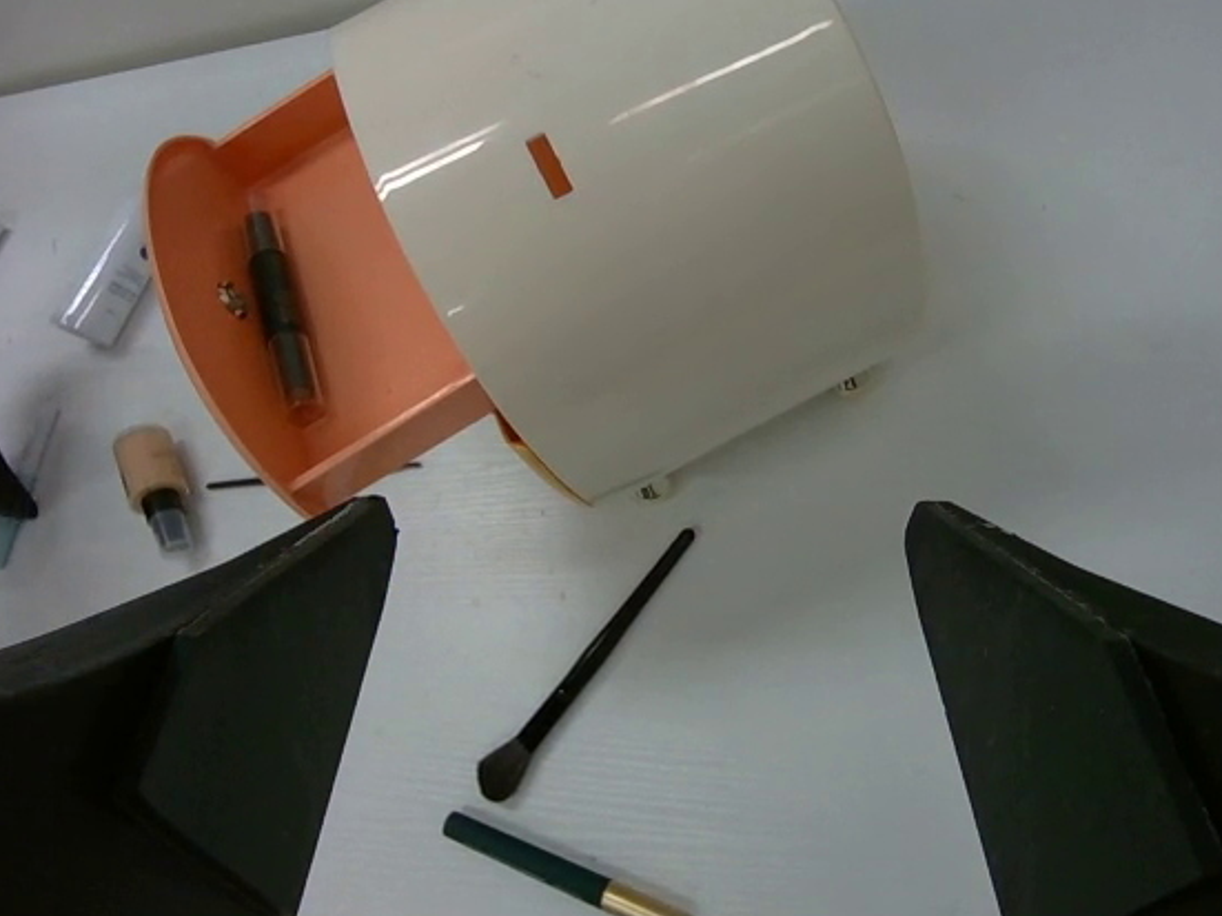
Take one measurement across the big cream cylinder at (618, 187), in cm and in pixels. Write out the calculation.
Actual size ~ 16.2 cm
Endpoints: (425, 290), (862, 59)
Size in the image = sqrt((862 - 425)**2 + (290 - 59)**2) = 494 px
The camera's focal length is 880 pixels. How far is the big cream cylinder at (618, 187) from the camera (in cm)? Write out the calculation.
Distance = focal length * actual size / size in the image = 880 * 16.2 / 494 = 28.9 cm
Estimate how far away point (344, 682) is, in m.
0.129
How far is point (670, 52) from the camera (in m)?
0.288
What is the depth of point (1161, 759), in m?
0.075
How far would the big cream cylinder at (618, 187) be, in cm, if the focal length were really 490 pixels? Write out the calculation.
Distance = focal length * actual size / size in the image = 490 * 16.2 / 494 = 16.1 cm
